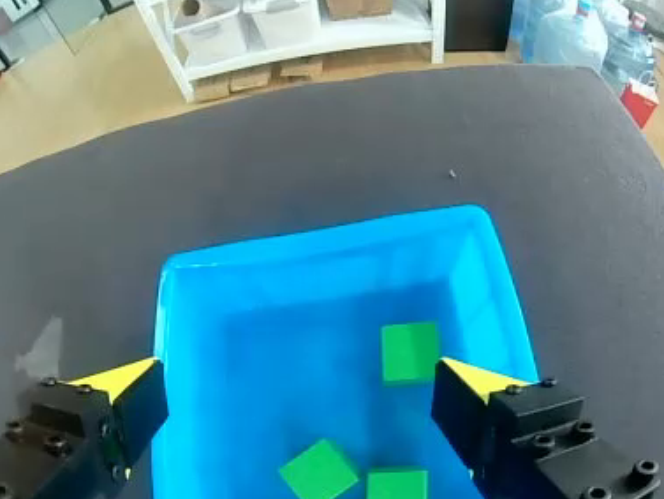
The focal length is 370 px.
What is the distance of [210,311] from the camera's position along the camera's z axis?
21.5cm

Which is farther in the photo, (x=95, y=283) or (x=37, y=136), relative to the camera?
(x=37, y=136)

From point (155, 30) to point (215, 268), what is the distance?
4.779ft

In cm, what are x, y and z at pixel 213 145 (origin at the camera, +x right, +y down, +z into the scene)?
(-10.7, -9.5, 32.0)

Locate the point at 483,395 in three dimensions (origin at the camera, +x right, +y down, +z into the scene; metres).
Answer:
(0.042, 0.040, 0.091)

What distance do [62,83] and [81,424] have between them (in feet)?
9.636

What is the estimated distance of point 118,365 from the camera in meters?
0.235

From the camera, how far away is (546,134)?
0.893 feet

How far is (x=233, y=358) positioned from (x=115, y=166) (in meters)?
0.252

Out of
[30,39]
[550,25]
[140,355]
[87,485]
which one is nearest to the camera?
[87,485]

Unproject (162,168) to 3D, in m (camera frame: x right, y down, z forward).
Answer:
(-0.158, -0.075, 0.318)

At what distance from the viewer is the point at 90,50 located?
83.40 inches

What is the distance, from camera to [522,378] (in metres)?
0.133

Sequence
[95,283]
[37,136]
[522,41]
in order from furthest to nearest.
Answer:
[37,136], [522,41], [95,283]

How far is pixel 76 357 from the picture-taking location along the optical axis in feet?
0.793

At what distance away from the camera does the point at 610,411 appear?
0.173m

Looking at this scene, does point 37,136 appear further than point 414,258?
Yes

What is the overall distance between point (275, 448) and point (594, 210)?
279 mm

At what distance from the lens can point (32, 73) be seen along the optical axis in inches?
89.14

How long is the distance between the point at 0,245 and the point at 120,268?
0.229 metres

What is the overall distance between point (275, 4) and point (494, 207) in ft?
4.189

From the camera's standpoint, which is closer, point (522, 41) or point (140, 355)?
point (140, 355)

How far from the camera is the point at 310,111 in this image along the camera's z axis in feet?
1.046
